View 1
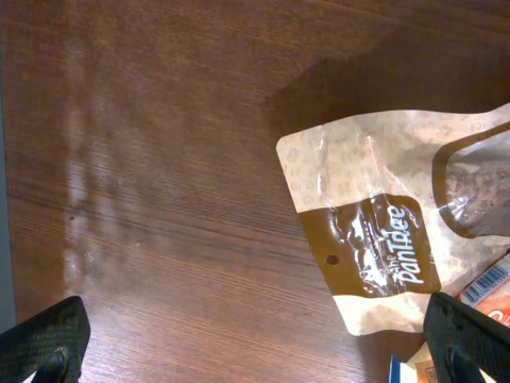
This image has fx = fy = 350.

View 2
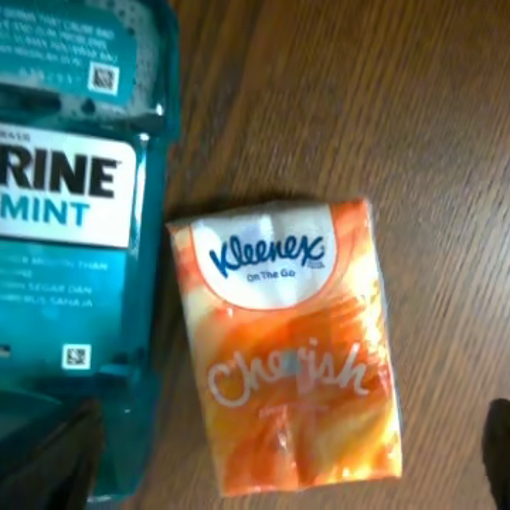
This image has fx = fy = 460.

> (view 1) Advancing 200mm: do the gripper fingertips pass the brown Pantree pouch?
yes
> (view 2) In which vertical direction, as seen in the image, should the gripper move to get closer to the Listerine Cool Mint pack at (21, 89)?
up
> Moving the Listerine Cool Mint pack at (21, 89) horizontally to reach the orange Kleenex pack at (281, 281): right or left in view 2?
right
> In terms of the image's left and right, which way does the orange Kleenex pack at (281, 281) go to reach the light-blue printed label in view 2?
left
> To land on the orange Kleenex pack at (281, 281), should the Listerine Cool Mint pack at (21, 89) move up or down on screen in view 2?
down
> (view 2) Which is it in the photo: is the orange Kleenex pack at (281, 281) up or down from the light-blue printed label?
down
